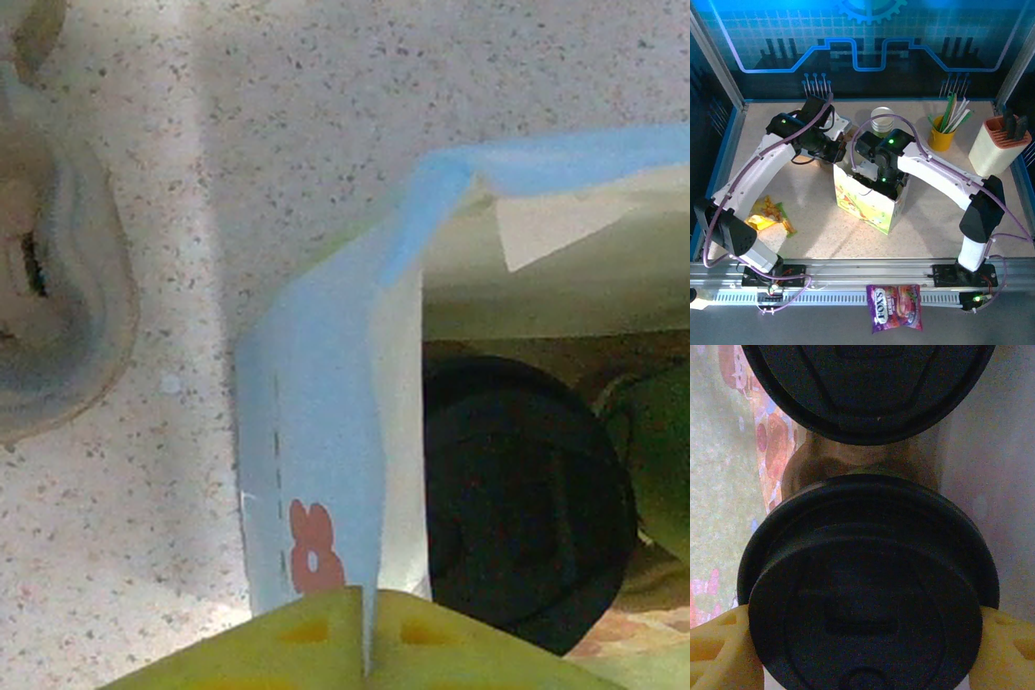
quick check: the spot at (649,451) or the speckled table located at (292,87) closer to cam? Answer in a sentence.
Answer:
I'd say the spot at (649,451).
Which is more close to camera, the spot at (555,595) or the spot at (80,85)? Answer in a sentence.
Answer:
The spot at (555,595) sits closer.
Depth estimate for the spot at (200,605), please. (in mm) Answer in a sentence.
Answer:
The camera is 320 mm from the spot at (200,605).
What depth does the camera see the spot at (246,250) at? (in mm) Answer in a sentence.
Answer:
The depth is 326 mm.
The speckled table located at (292,87) from the spot at (59,97), distance? (in mm) Tell me briefly.
Answer:
Estimated: 91 mm.
How far into the scene is the spot at (59,97), counting from the camera? (in mm) Answer in a sentence.
Answer:
I'd estimate 313 mm.
